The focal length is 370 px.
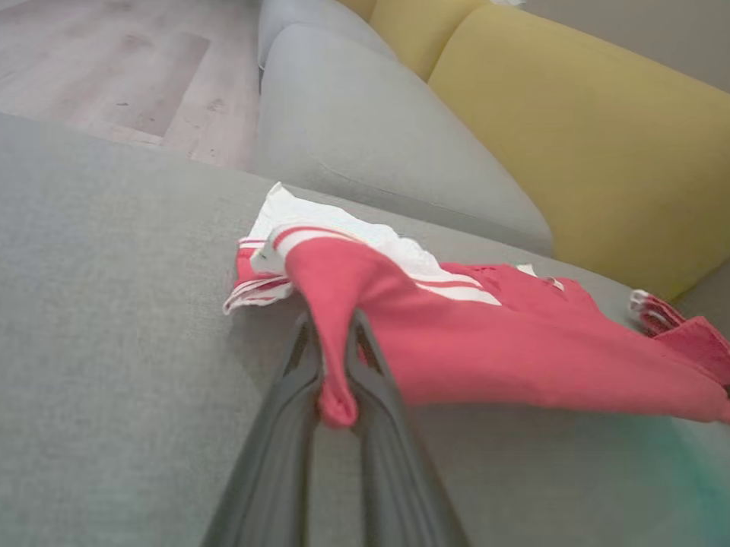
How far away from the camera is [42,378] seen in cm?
15.9

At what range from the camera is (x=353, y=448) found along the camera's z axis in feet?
0.667

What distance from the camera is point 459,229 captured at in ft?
2.217

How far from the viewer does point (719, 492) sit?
32.7 cm

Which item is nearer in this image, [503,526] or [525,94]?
[503,526]

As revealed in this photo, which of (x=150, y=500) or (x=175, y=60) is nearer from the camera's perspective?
(x=150, y=500)

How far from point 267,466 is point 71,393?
16.3 cm

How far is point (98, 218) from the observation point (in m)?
0.244

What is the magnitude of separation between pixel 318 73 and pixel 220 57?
4.015ft

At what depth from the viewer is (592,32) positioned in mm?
1264

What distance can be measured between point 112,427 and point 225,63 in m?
1.976

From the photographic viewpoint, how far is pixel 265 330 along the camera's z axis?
0.232m

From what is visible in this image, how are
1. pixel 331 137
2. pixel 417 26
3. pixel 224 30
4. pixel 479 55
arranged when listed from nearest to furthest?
pixel 331 137 < pixel 479 55 < pixel 417 26 < pixel 224 30

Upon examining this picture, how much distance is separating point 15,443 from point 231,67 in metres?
1.949

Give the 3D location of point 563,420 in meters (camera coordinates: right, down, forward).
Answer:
(0.152, 0.114, 0.292)

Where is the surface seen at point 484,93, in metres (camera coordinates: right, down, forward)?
(0.362, -0.553, 1.186)

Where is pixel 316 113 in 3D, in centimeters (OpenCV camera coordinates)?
(-9.0, -29.7, 69.4)

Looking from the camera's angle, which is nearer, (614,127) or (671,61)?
(614,127)

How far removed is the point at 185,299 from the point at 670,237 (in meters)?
0.835

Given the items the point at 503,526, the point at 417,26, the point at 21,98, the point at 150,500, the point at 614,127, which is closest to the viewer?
the point at 150,500

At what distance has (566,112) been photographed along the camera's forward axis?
89.0cm

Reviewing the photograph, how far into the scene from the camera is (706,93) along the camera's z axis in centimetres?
68.4

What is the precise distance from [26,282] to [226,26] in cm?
264.3
